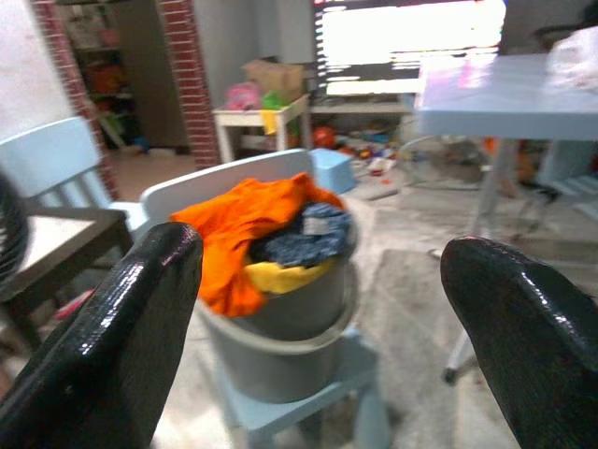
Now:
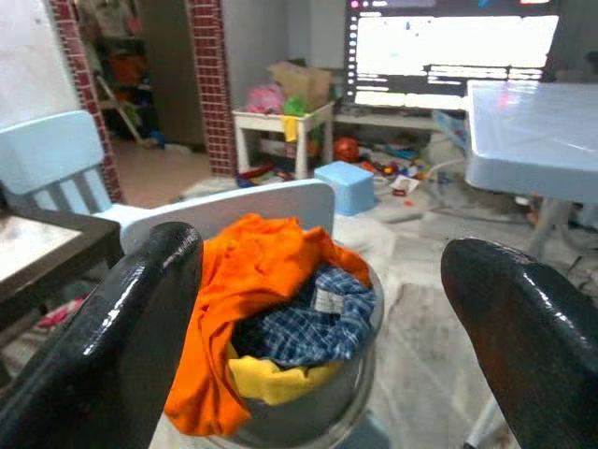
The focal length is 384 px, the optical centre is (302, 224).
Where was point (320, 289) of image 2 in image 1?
[307, 218]
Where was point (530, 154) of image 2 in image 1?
[461, 105]
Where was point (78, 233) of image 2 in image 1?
[91, 222]
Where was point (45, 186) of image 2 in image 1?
[50, 188]
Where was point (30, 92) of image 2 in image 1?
[28, 102]
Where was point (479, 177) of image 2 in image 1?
[424, 126]
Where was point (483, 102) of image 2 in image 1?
[432, 74]
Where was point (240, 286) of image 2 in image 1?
[248, 218]
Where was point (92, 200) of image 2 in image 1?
[95, 199]
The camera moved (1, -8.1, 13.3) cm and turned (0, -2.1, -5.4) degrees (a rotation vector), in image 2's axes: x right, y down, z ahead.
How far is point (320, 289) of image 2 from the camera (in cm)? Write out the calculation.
Match in image 1: (307, 218)
Lens distortion: small
Corrected for the turn = (307, 218) rotated by (0, 2.1, 5.4) degrees = (322, 219)
Shift in y = 219 − 289 = -70 px
Pixels from centre = 219 − 224 = -5 px
Depth = (focal length × move down − pixels from centre × move ahead) / shift = (384 × (-8.1) − (-5) × 13.3) / (-70) = (-3110.4 − (-66.5)) / (-70) = -3043.9 / (-70) = 43.5 cm
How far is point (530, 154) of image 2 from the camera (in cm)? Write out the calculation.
Match in image 1: (461, 105)
Lens distortion: small
Corrected for the turn = (461, 105) rotated by (0, 2.1, 5.4) degrees = (488, 119)
Shift in x = 488 − 530 = -42 px
Pixels from centre = 488 − 302 = 186 px
Depth = (focal length × move right − pixels from centre × move ahead) / shift = (384 × 1 − 186 × 13.3) / (-42) = (384 − 2473.8) / (-42) = -2089.8 / (-42) = 49.8 cm
